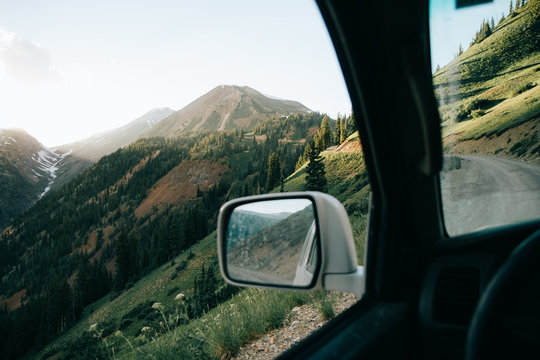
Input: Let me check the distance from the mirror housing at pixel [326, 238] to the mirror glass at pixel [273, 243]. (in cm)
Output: Roughly 17.2 cm
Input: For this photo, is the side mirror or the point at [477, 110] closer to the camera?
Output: The point at [477, 110]
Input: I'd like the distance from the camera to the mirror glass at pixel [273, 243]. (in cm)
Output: Roughly 66.2 cm
